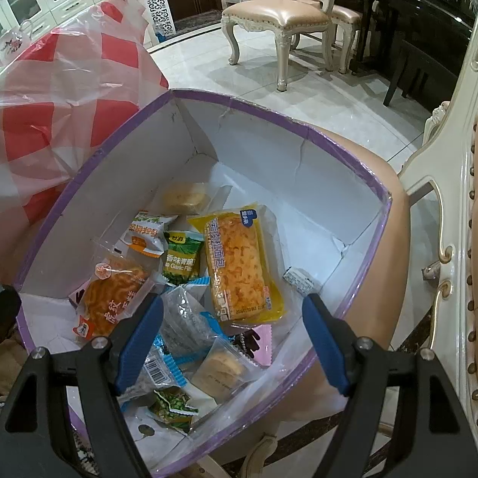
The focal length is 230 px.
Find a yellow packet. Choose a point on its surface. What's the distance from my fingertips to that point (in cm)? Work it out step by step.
Where the fingertips would meet: pixel (234, 300), depth ~ 12.9 cm
Yellow packet: pixel (245, 291), depth ~ 21.2 cm
Ahead = object depth - fingertip depth = 21.2 - 12.9 = 8.3 cm
Right of the fingertips ~ 1.0 cm
Down from the fingertips ~ 1.5 cm
Total distance = sqrt(ahead**2 + right**2 + down**2) = sqrt(8.3**2 + 1.0**2 + 1.5**2) = 8.5 cm
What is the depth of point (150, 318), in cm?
9.6
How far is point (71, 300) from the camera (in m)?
0.251
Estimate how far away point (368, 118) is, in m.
0.972
